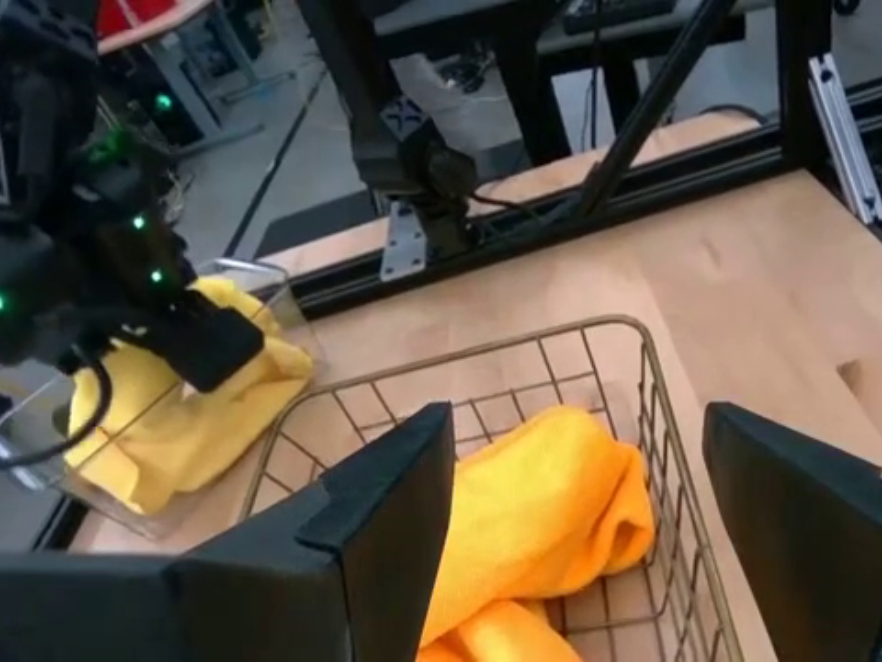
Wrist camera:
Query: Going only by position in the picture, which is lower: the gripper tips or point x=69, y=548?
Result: point x=69, y=548
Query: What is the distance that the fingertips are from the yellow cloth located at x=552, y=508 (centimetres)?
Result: roughly 20.8 cm
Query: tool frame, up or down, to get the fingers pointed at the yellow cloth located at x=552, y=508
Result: down
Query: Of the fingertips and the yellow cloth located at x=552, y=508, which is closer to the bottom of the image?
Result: the yellow cloth located at x=552, y=508
